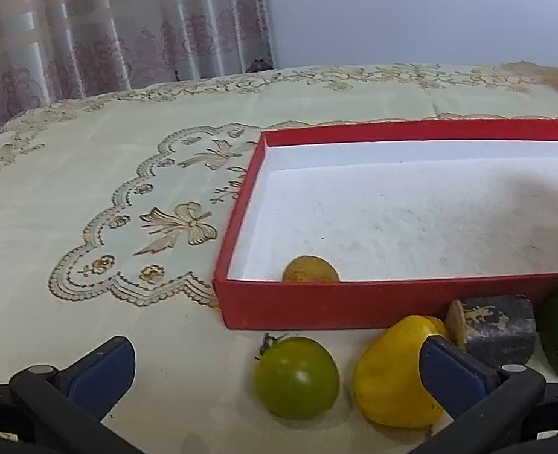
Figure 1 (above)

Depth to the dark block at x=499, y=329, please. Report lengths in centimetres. around 17.0cm
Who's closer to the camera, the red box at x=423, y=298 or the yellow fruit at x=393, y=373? the yellow fruit
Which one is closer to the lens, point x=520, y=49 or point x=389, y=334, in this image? point x=389, y=334
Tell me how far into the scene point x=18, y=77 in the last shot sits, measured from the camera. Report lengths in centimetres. around 80.8cm
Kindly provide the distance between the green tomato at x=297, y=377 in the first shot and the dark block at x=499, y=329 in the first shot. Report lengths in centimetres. around 8.7cm
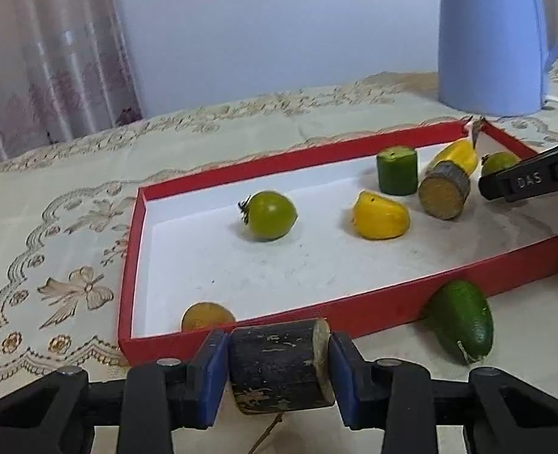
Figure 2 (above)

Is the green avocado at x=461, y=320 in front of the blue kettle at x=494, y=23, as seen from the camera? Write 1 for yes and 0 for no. 1
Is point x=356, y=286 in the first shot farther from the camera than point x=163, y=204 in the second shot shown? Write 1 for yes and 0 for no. 0
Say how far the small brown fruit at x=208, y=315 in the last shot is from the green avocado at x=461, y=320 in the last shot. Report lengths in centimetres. around 12.8cm
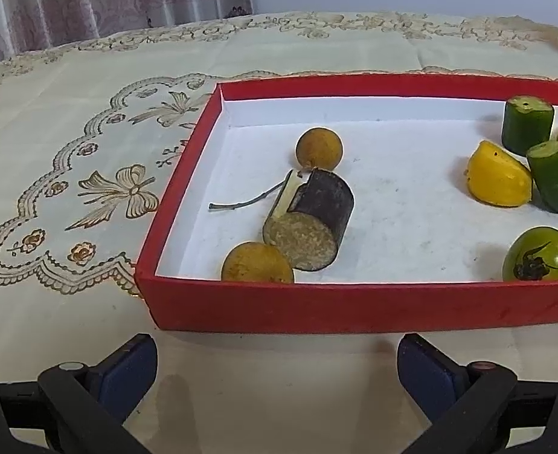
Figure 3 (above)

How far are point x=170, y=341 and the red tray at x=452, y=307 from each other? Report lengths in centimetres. around 11.4cm
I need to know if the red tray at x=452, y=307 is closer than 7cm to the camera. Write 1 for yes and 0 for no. 0
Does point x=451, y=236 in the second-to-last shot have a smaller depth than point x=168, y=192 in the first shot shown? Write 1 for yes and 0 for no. 1
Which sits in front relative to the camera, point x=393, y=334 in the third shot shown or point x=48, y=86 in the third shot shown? point x=393, y=334 in the third shot shown
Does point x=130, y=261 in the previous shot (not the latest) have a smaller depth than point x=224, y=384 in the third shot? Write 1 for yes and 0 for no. 0
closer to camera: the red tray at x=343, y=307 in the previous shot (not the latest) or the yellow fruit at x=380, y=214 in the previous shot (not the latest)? the red tray
